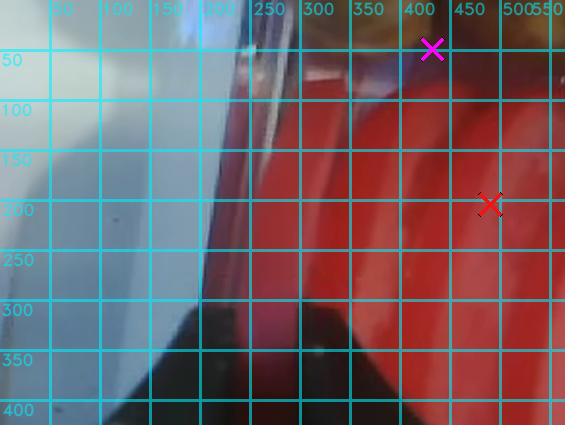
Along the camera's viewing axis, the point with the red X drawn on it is 6 inches out.
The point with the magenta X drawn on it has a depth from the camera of 5 inches.
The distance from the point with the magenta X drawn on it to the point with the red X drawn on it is 1 inch.
